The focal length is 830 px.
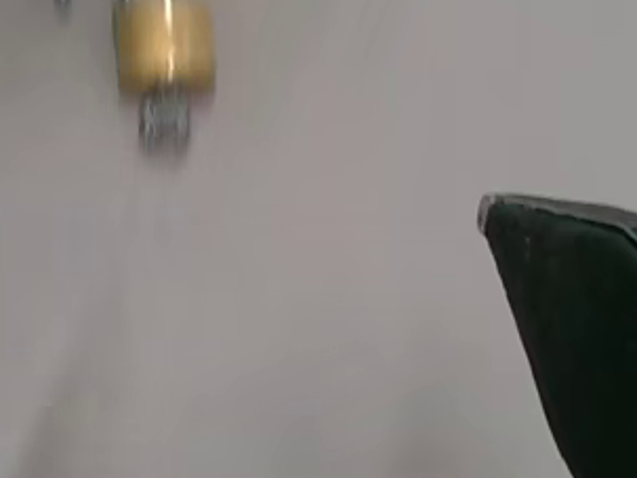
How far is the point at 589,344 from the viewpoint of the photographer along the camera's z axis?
8.6 centimetres

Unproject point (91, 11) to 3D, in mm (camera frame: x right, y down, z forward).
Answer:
(-53, -53, 186)

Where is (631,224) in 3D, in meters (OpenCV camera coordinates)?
(0.028, -0.002, 0.080)

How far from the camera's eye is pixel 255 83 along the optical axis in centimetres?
19.4

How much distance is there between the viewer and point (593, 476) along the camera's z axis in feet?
0.29

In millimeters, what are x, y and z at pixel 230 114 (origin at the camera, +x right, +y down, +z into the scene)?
(-20, -29, 189)

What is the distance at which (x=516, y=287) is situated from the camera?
100mm

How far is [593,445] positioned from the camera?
0.285 ft

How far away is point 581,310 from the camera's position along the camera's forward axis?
87 millimetres

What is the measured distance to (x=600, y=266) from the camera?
8.3cm

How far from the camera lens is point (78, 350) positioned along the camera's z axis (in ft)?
0.51

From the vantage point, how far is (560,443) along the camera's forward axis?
0.09 m
